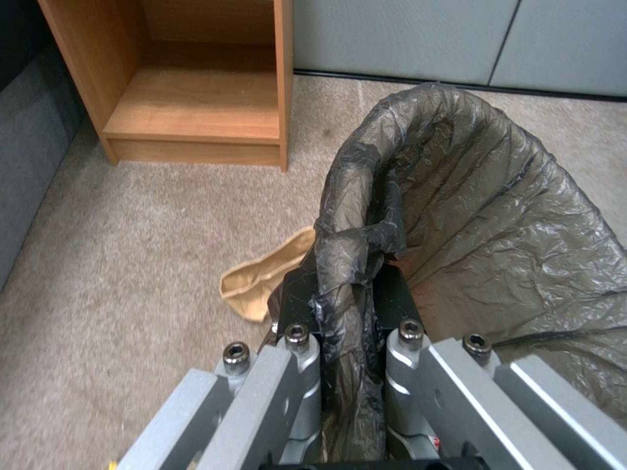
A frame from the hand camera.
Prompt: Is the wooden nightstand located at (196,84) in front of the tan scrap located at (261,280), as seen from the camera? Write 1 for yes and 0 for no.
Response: 0

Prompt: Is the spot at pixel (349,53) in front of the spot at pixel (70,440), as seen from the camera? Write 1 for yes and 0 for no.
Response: 0

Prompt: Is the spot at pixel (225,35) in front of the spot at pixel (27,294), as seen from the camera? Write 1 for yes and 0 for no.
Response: 0

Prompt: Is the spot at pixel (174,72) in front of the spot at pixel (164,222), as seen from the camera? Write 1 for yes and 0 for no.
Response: 0

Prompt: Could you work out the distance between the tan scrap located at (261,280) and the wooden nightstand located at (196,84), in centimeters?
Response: ~44.2 centimetres

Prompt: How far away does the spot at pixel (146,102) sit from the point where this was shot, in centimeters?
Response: ~71.5 centimetres

